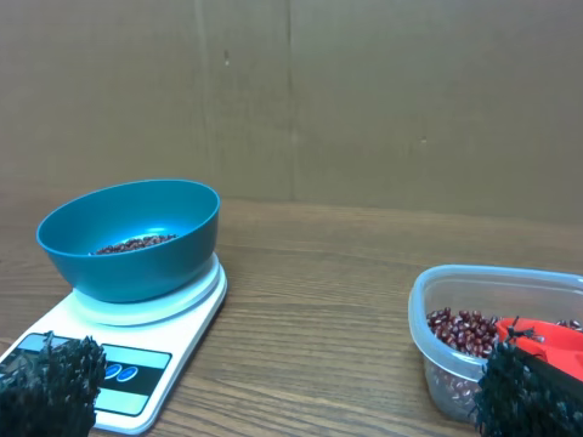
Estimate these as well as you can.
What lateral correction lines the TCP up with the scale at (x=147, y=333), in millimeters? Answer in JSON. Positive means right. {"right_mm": -131}
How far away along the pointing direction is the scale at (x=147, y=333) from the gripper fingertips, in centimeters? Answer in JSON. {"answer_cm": 19.7}
